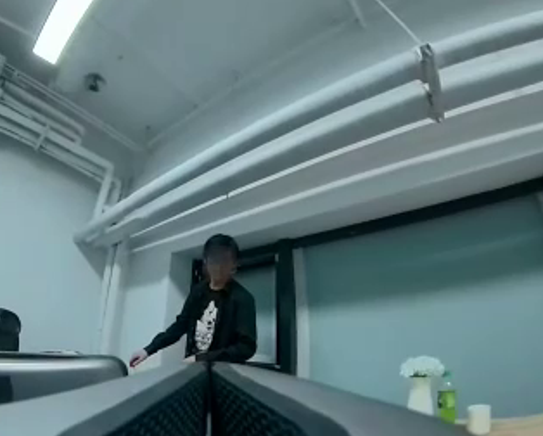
If you measured from the camera, would pixel column 284, row 80 or pixel column 294, row 339 be closer? Answer in a sentence.
Pixel column 294, row 339 is closer to the camera.
the depth at pixel column 351, row 11 (m)? Tell me briefly.
1.72 metres from the camera.
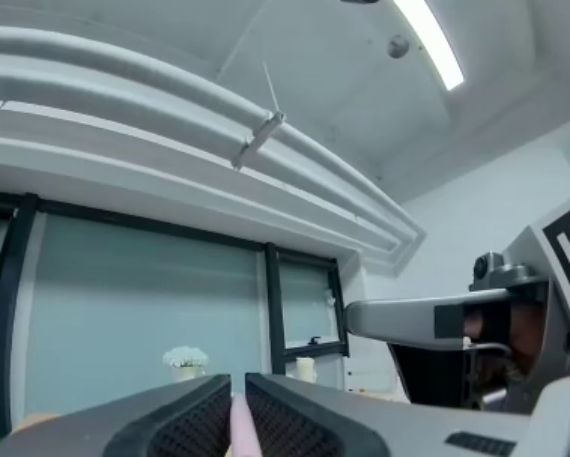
If you measured from the camera, would pixel column 197, row 122 or pixel column 212, row 248 be closer? Answer in a sentence.
Pixel column 197, row 122 is closer to the camera.
the depth at pixel column 118, row 349 (m)? Tell me briefly.
0.85 metres from the camera.
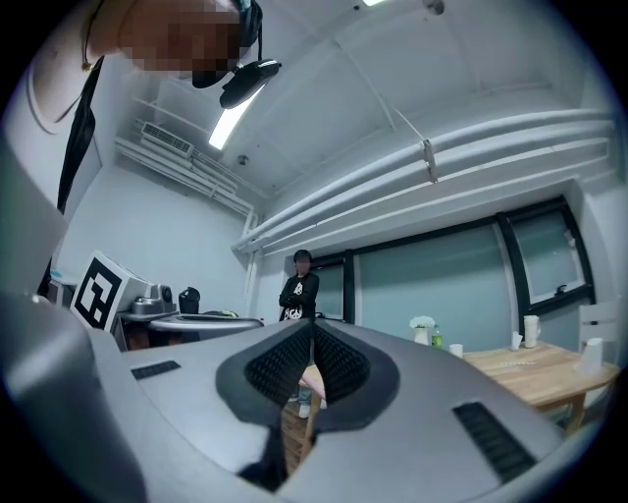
the depth at pixel column 297, row 148 (m)? Tell me briefly.
2.04 metres from the camera.
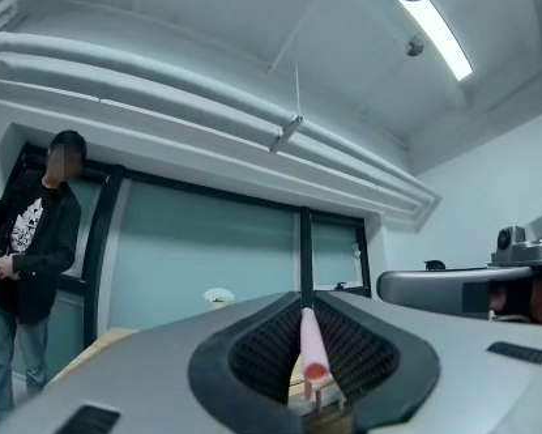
the depth at pixel column 439, row 298 (m)? Tell me briefly.
0.09 metres from the camera.
